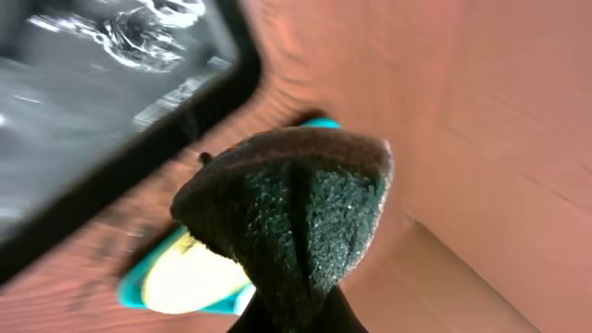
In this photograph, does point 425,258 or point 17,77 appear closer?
point 17,77

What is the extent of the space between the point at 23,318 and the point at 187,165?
7.61 inches

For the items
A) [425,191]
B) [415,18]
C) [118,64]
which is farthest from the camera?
[425,191]

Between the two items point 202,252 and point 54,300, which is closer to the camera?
point 54,300

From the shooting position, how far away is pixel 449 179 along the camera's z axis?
0.731 meters

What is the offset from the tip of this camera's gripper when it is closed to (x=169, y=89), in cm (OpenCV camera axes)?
(-8.3, -8.5, 10.3)

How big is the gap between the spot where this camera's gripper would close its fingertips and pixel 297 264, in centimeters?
3.1

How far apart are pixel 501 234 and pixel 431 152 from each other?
0.264 metres

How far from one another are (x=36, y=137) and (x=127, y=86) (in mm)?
56

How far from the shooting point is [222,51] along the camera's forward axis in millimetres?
204

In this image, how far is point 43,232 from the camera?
0.211 metres

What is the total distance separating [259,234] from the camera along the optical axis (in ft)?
0.224

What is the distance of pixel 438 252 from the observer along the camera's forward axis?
1107mm

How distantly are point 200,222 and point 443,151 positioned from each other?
27.04 inches

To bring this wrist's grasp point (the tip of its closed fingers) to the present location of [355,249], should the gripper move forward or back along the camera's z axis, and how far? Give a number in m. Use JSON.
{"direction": "back", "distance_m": 0.022}

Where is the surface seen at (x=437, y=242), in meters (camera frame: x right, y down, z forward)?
(0.522, 0.282, 1.110)

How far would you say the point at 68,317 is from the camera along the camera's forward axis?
0.957 feet

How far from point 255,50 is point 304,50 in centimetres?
5.0

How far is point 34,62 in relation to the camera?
0.146 metres

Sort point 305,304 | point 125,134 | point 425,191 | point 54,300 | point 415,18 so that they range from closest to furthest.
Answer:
point 305,304 → point 125,134 → point 54,300 → point 415,18 → point 425,191

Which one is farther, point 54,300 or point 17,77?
point 54,300

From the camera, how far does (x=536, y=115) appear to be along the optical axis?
16.42 inches

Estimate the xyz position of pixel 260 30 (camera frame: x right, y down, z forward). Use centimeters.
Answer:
(-2.7, -9.9, 21.9)

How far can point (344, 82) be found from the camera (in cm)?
32.2

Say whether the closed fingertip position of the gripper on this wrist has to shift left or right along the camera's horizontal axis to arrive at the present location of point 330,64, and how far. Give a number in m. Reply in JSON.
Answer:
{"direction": "right", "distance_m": 0.033}

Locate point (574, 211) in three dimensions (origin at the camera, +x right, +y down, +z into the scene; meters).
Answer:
(0.449, 0.072, 0.481)

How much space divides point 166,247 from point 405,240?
3.386 ft
